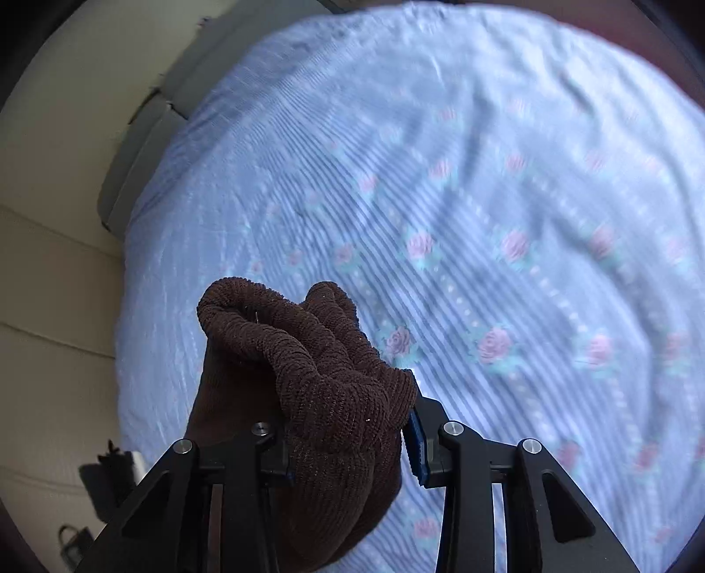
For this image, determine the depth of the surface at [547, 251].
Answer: 132 millimeters.
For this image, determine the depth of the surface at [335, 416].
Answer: 73 millimeters.
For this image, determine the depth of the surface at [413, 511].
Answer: 134 millimeters.
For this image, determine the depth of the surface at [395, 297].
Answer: 180 millimeters.
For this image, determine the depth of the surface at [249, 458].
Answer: 60 millimeters.
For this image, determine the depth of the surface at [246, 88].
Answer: 638 millimeters.
